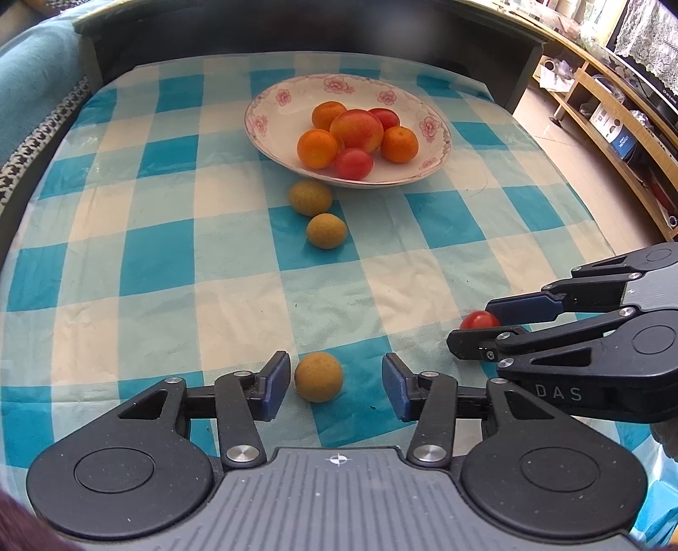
**Question:** Estimate how far from the lens the plate near x=437, y=126 is.
A) 26.5 cm
B) 13.9 cm
C) 50.7 cm
D) 7.3 cm
**Answer:** A) 26.5 cm

**Question:** Estimate the camera's range to the cloth near x=170, y=262.
A) 19.3 cm
B) 41.8 cm
**Answer:** A) 19.3 cm

**Question:** Find the distance between the brown fruit near x=319, y=377 and the camera.
A) 15.1 cm
B) 7.2 cm
C) 3.4 cm
**Answer:** A) 15.1 cm

**Question:** For my depth test, please say which of pixel x=470, y=390 and pixel x=173, y=342 is the farther object.
A) pixel x=173, y=342
B) pixel x=470, y=390
**Answer:** A) pixel x=173, y=342

**Question:** Measure how far the brown fruit near x=319, y=377 and pixel x=470, y=390 are from each other.
A) 2.4 cm
B) 7.8 cm
C) 3.6 cm
D) 5.3 cm
**Answer:** B) 7.8 cm

**Question:** Which one is less deep in the scene, pixel x=313, y=238 or pixel x=469, y=49?
A) pixel x=469, y=49
B) pixel x=313, y=238
**Answer:** B) pixel x=313, y=238

**Question:** Estimate depth: pixel x=104, y=269.
A) 25.2 cm
B) 18.0 cm
**Answer:** B) 18.0 cm

